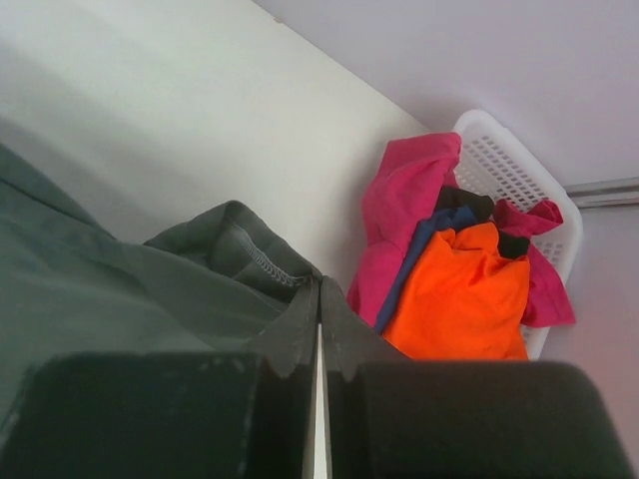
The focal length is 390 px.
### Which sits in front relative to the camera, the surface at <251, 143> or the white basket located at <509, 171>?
the surface at <251, 143>

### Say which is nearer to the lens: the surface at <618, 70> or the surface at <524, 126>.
the surface at <618, 70>

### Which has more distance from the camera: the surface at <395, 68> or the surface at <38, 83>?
the surface at <395, 68>

